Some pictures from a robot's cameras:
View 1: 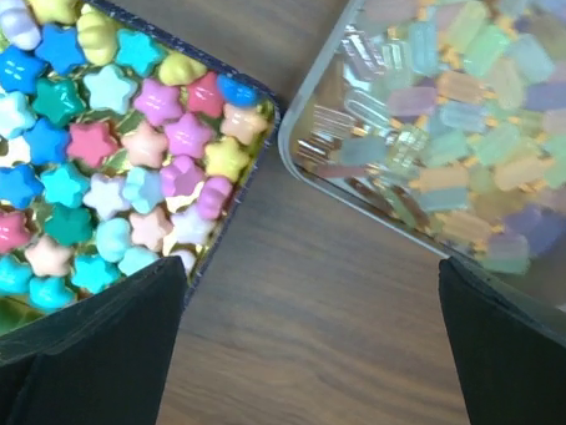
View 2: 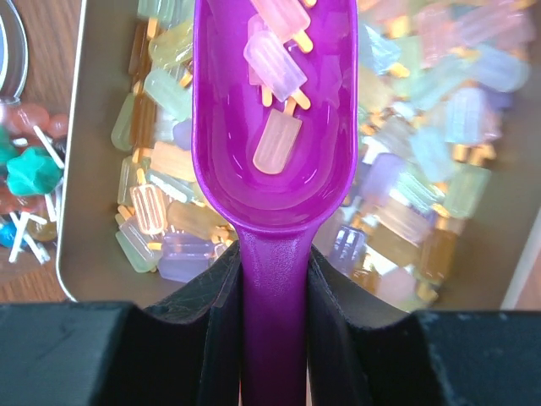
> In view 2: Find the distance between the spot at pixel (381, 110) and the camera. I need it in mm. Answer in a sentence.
The scene depth at the spot at pixel (381, 110) is 162mm.
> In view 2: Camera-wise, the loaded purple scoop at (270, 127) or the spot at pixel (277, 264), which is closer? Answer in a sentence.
Measured from the camera, the closer of the loaded purple scoop at (270, 127) and the spot at pixel (277, 264) is the spot at pixel (277, 264).
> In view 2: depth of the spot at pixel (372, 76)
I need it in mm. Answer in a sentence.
The distance between the lens and the spot at pixel (372, 76) is 159mm.
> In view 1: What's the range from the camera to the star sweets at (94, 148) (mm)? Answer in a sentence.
The camera is separated from the star sweets at (94, 148) by 248mm.
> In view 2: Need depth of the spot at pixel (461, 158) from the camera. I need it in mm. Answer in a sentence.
Looking through the camera, the spot at pixel (461, 158) is about 160mm away.
